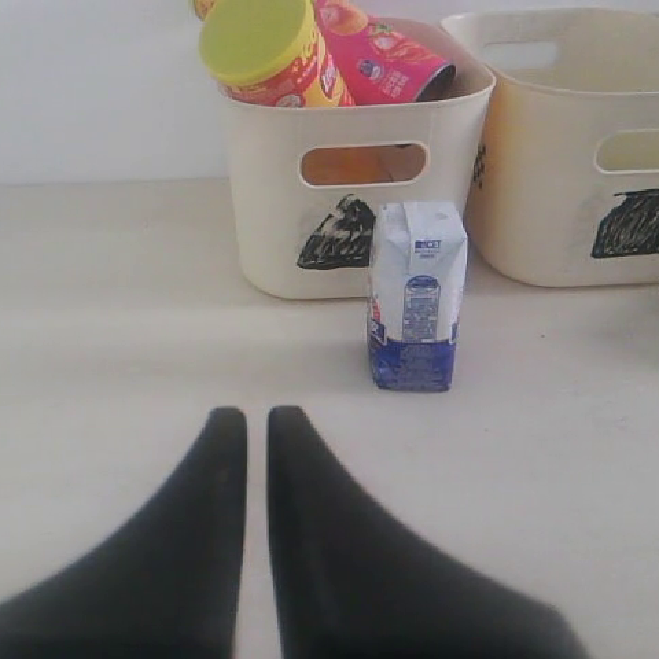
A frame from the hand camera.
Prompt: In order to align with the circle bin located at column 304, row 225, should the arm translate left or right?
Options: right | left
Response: right

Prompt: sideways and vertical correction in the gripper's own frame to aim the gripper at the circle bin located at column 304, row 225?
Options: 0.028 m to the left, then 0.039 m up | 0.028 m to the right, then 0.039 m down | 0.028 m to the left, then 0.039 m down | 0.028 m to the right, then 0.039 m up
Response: 0.028 m to the right, then 0.039 m down

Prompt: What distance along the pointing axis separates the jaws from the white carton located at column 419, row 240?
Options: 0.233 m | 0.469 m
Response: 0.233 m

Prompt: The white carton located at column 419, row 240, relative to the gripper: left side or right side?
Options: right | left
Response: right

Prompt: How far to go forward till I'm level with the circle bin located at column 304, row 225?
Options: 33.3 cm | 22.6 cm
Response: 33.3 cm

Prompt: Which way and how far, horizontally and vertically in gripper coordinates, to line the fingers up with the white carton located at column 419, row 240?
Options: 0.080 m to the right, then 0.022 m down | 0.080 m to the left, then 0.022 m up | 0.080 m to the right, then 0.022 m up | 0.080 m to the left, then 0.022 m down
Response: 0.080 m to the right, then 0.022 m down

